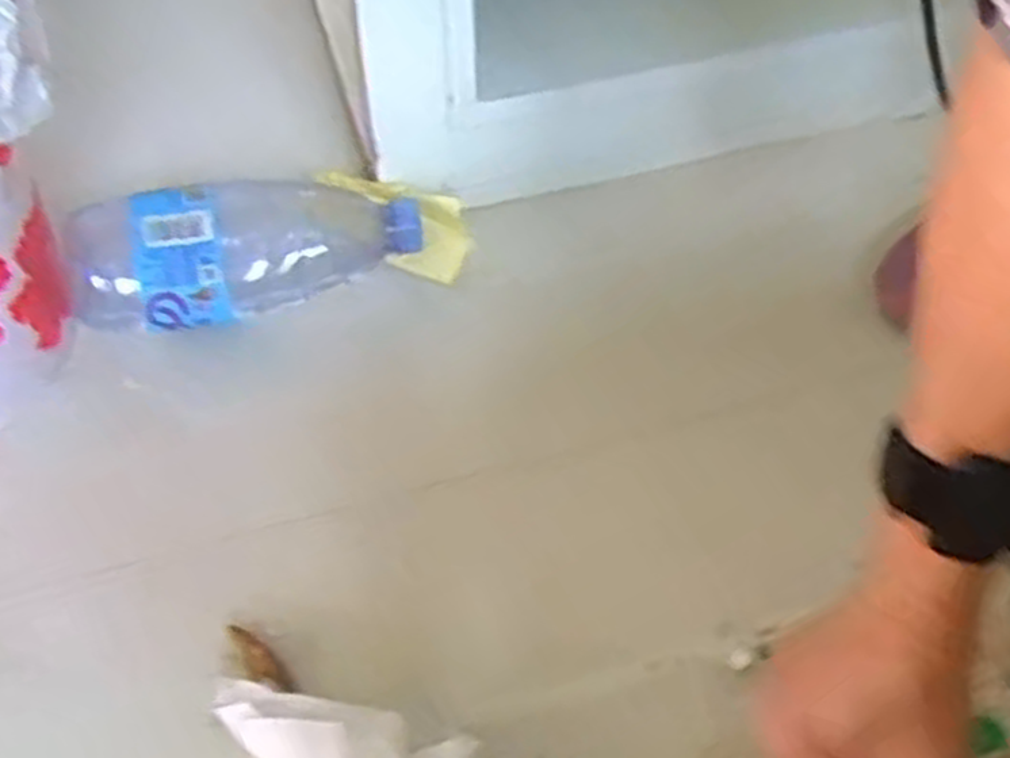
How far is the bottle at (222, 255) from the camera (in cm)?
60.1
